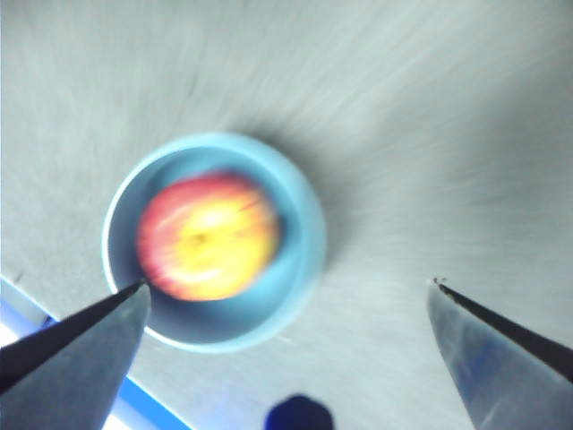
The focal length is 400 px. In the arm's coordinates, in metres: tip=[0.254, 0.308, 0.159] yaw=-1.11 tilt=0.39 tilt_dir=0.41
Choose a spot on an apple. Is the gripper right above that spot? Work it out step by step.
Apple: at (208, 232)
Going straight down, the gripper lands at: (287, 256)
Error right in the picture ≈ -0.044 m
Error up in the picture ≈ 0.017 m
Picture right, in the arm's axes = (cos(yaw), sin(yaw)) = (cos(-1.11), sin(-1.11)) = (0.445, -0.896)
Picture up, in the arm's axes = (-sin(yaw), cos(yaw)) = (0.896, 0.445)
Move = error right × picture right + error up × picture up = -0.044 × (0.445, -0.896) + 0.017 × (0.896, 0.445) = (-0.004, 0.047) m
New position = tip + move = (0.254, 0.308) + (-0.004, 0.047) = (0.250, 0.355) m
Distance to move = √((-0.004)² + 0.047²) = 0.047 m
Lined up (within 0.02 m)? 0.047 ≥ 0.02, so no
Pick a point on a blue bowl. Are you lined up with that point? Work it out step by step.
Blue bowl: at (239, 322)
Going straight down, the gripper lands at: (287, 256)
Error right in the picture ≈ -0.029 m
Error up in the picture ≈ -0.038 m
Picture right, in the arm's axes = (cos(yaw), sin(yaw)) = (cos(-1.11), sin(-1.11)) = (0.445, -0.896)
Picture up, in the arm's axes = (-sin(yaw), cos(yaw)) = (0.896, 0.445)
Move = error right × picture right + error up × picture up = -0.029 × (0.445, -0.896) + (-0.038) × (0.896, 0.445) = (-0.047, 0.009) m
New position = tip + move = (0.254, 0.308) + (-0.047, 0.009) = (0.207, 0.317) m
Distance to move = √((-0.047)² + 0.009²) = 0.048 m
Lined up (within 0.02 m)? 0.048 ≥ 0.02, so no
